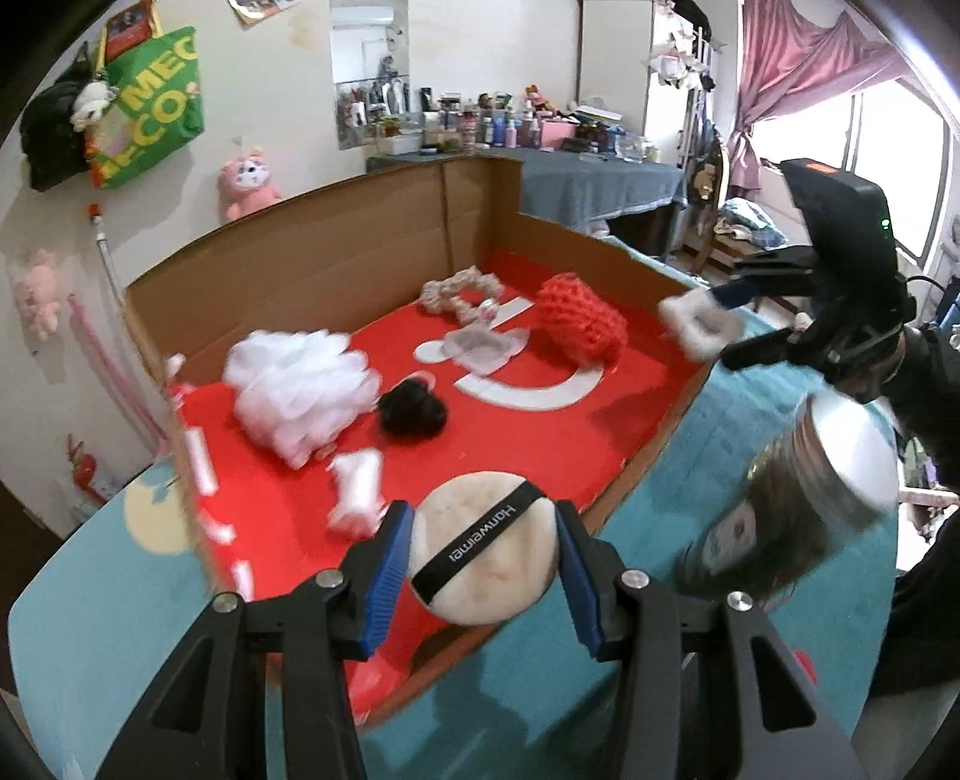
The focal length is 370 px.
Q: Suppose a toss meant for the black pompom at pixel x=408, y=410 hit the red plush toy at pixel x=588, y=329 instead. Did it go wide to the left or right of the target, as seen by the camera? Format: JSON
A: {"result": "right"}
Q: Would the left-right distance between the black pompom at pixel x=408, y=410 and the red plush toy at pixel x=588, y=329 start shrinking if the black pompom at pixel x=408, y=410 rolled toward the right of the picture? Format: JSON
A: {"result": "yes"}
